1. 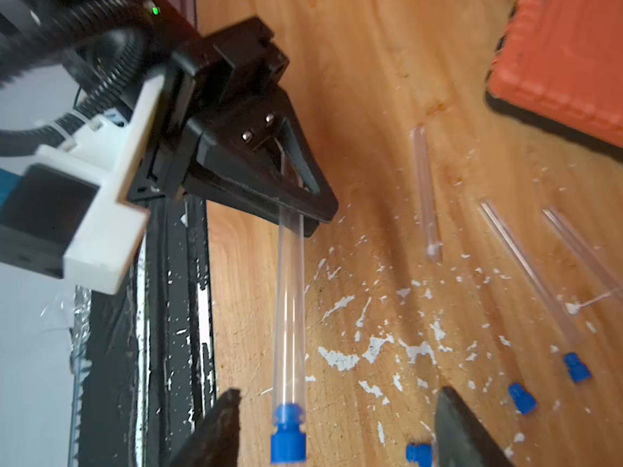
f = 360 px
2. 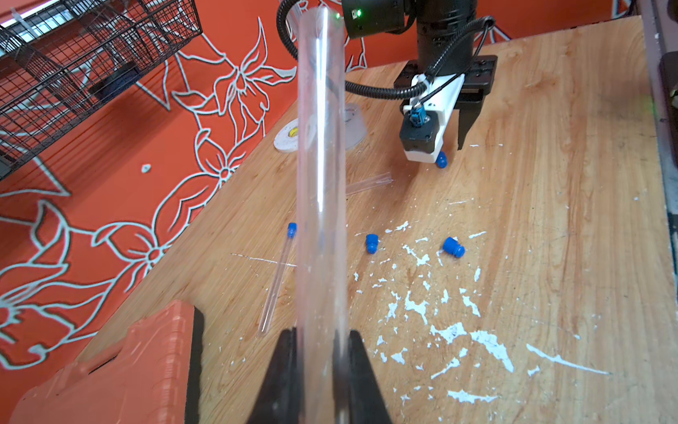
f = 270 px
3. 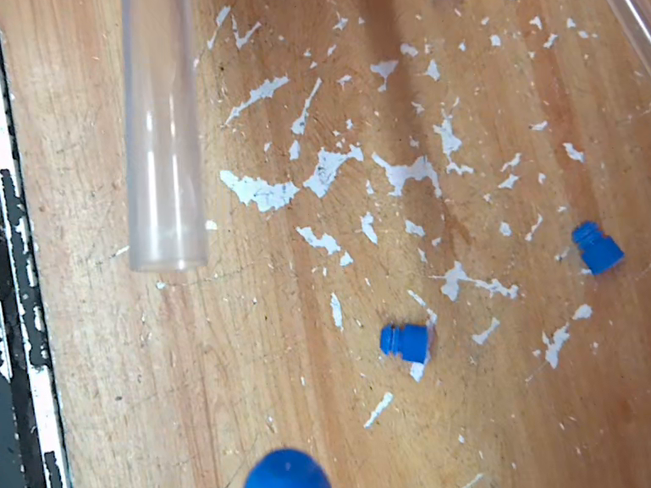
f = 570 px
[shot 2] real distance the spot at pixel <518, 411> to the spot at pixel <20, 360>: 70.8 cm
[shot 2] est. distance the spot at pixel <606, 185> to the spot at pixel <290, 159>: 49.5 cm
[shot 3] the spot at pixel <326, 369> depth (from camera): 27.7 cm
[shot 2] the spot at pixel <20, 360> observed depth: 44.9 cm
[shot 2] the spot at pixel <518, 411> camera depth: 22.7 cm
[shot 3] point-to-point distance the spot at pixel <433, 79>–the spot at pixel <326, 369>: 14.4 cm
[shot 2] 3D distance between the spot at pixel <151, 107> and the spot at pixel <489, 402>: 68.5 cm
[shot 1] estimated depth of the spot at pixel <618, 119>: 34.4 cm
